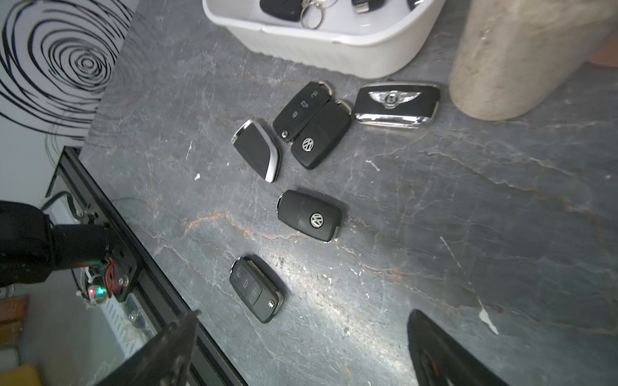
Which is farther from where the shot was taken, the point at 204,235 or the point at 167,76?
the point at 167,76

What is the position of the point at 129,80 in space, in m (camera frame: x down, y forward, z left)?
(-0.205, 0.425, 0.341)

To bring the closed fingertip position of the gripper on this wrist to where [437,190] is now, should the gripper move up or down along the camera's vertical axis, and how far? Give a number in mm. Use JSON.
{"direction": "up", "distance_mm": 52}

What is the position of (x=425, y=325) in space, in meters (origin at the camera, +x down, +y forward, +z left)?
(0.047, 0.082, -0.047)

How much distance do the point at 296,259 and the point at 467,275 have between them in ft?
0.468

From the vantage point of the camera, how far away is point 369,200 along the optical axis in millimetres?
198

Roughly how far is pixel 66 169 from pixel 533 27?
74.5 centimetres

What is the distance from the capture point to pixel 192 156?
12.28 inches

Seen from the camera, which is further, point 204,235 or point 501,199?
point 204,235

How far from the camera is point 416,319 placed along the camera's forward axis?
88 mm

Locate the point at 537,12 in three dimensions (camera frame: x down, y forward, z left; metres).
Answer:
(-0.067, 0.086, -0.093)

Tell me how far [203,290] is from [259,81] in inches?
10.09

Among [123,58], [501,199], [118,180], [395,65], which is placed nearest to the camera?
[501,199]

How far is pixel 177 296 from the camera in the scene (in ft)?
0.949

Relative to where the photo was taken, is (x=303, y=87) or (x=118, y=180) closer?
(x=303, y=87)

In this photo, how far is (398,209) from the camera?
0.611 ft

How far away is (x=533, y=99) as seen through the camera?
137 mm

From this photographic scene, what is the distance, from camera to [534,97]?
0.442 feet

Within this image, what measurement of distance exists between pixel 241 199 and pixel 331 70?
168mm

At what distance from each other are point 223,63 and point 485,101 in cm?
31.1

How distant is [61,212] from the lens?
1.388 ft

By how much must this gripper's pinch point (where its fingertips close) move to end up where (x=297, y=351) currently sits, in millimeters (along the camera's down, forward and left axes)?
(93, 114, 6)

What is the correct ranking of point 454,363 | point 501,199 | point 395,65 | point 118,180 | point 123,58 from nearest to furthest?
point 454,363 → point 501,199 → point 395,65 → point 118,180 → point 123,58

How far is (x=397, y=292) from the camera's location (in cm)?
17.9

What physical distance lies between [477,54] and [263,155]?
0.616 ft

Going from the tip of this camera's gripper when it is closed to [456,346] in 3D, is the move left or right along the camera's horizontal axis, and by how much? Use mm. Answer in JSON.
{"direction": "right", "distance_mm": 50}

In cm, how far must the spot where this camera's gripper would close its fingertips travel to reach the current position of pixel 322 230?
10.5
